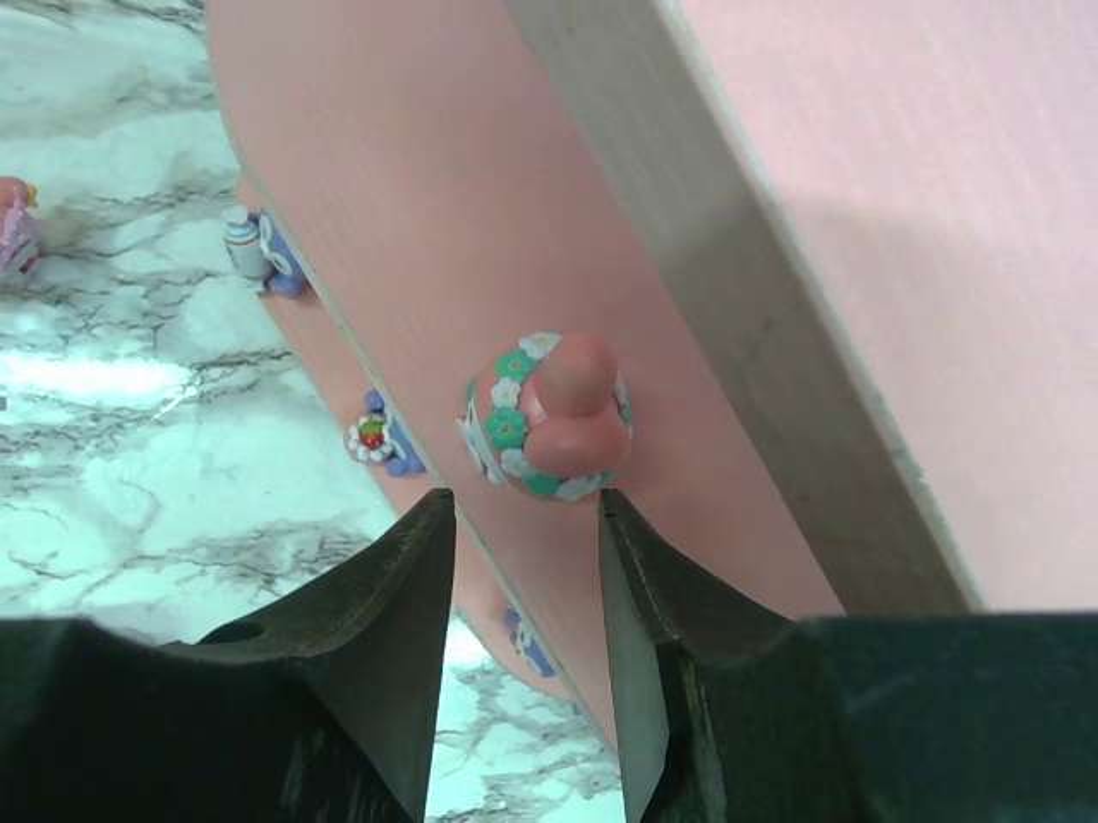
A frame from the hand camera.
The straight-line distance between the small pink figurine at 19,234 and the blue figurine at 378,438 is 18 cm.
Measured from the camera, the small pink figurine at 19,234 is 30 cm away.
